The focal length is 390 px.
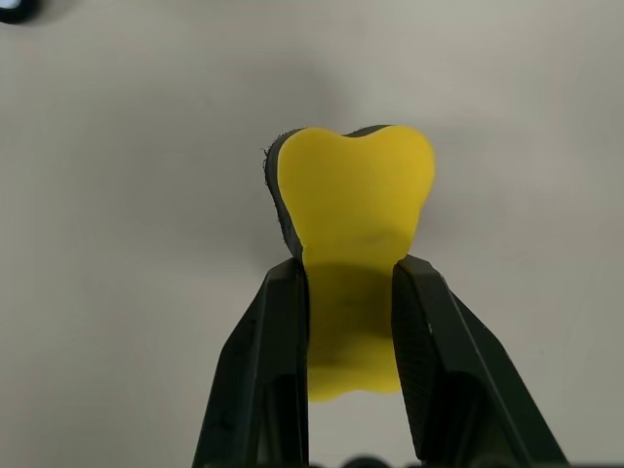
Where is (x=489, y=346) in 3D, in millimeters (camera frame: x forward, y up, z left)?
(66, -19, -32)

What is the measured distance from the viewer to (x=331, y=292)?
89 mm

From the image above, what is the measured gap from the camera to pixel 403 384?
8.5cm

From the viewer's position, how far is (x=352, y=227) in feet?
0.285

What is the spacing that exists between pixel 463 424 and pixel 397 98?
4.95 inches

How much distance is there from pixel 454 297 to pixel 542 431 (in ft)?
0.085

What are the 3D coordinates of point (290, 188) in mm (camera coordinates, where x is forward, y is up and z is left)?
(84, 10, 4)

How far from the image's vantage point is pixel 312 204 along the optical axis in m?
0.085

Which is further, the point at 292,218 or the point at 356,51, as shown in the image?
the point at 356,51

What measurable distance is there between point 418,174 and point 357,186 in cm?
1.6

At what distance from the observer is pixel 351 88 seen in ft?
0.503

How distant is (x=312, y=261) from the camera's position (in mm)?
86

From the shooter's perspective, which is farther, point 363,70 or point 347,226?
point 363,70

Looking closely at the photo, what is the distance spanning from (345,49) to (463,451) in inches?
5.60

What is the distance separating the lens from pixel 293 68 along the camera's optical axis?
0.151 metres

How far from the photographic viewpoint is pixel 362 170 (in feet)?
0.282

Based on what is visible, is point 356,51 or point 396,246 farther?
point 356,51

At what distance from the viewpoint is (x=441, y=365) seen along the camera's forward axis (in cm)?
6.2

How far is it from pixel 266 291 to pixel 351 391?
36 millimetres

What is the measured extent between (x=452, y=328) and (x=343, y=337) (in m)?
0.031

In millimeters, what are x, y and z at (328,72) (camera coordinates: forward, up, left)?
(153, 64, -8)
